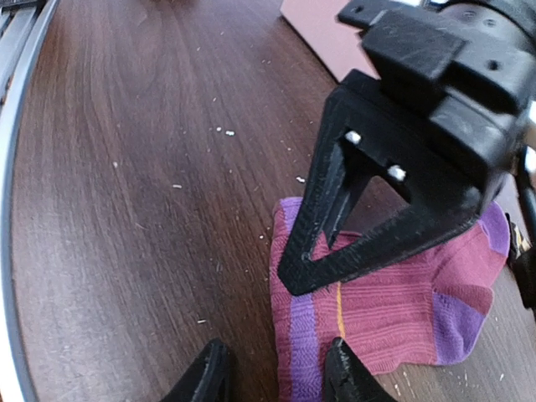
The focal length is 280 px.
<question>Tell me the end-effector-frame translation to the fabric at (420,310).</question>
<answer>8.2 cm right, 2.5 cm down, 3.8 cm forward</answer>
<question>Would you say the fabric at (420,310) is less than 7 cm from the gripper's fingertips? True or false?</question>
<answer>false</answer>
